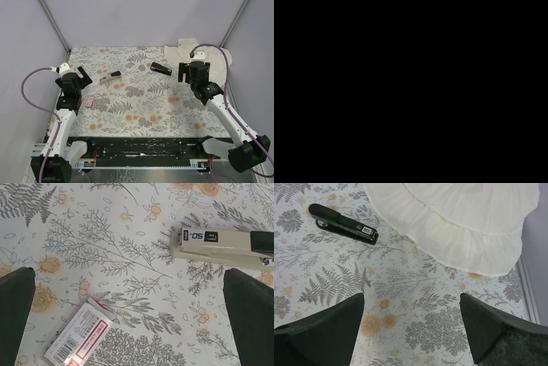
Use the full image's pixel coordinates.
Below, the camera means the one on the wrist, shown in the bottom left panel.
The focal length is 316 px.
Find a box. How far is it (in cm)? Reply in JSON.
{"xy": [79, 338], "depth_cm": 31.8}
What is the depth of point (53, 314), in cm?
33.6
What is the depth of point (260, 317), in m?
0.107
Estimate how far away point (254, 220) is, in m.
0.433
